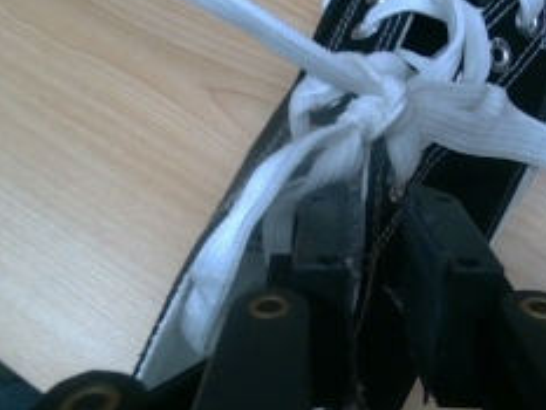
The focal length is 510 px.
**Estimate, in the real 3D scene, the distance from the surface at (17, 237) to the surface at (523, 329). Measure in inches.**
approx 7.6in

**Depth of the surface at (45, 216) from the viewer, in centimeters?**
Close to 20.7cm.

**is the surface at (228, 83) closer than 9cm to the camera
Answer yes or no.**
no

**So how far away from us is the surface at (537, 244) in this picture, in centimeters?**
Maybe 17.1cm.

